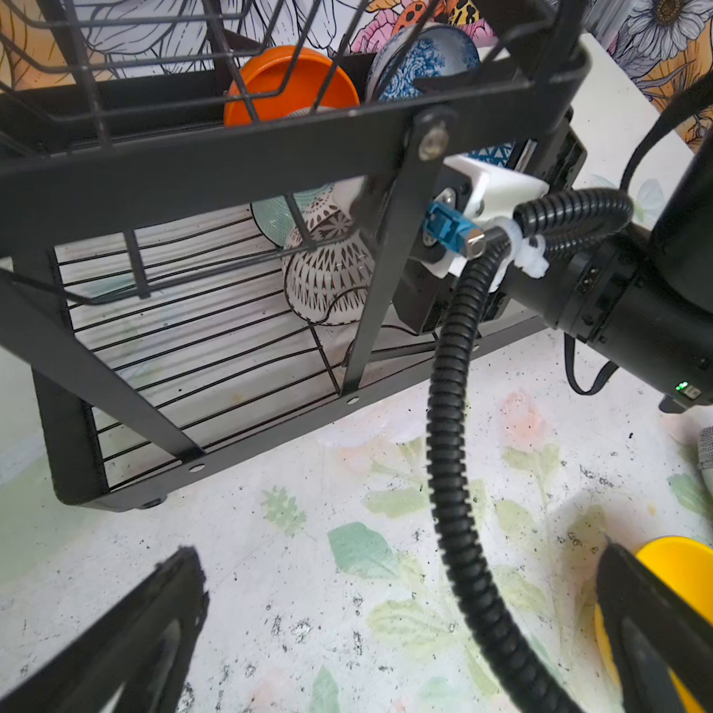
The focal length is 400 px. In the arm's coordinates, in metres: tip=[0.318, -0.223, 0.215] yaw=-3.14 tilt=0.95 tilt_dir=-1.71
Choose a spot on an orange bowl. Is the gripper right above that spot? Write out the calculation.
Orange bowl: at (263, 72)
Spot straight below the gripper: (339, 565)
Offset right in the picture ≈ -0.081 m
Offset up in the picture ≈ 0.295 m
Picture right, in the arm's axes = (cos(yaw), sin(yaw)) = (cos(-3.14), sin(-3.14)) = (-1.000, -0.002)
Picture up, in the arm's axes = (-sin(yaw), cos(yaw)) = (0.002, -1.000)
Move = offset right × picture right + offset up × picture up = -0.081 × (-1.000, -0.002) + 0.295 × (0.002, -1.000) = (0.082, -0.295) m
New position = tip + move = (0.318, -0.223) + (0.082, -0.295) = (0.400, -0.518) m
Distance to move = √(0.082² + (-0.295)²) = 0.306 m
Lined up (within 0.02 m)? 0.306 ≥ 0.02, so no
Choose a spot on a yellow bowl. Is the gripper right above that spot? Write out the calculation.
Yellow bowl: at (687, 565)
Spot straight below the gripper: (339, 565)
Offset right in the picture ≈ 0.237 m
Offset up in the picture ≈ -0.002 m
Picture right, in the arm's axes = (cos(yaw), sin(yaw)) = (cos(-3.14), sin(-3.14)) = (-1.000, -0.002)
Picture up, in the arm's axes = (-sin(yaw), cos(yaw)) = (0.002, -1.000)
Move = offset right × picture right + offset up × picture up = 0.237 × (-1.000, -0.002) + (-0.002) × (0.002, -1.000) = (-0.237, 0.002) m
New position = tip + move = (0.318, -0.223) + (-0.237, 0.002) = (0.081, -0.221) m
Distance to move = √((-0.237)² + 0.002²) = 0.237 m
Lined up (within 0.02 m)? 0.237 ≥ 0.02, so no
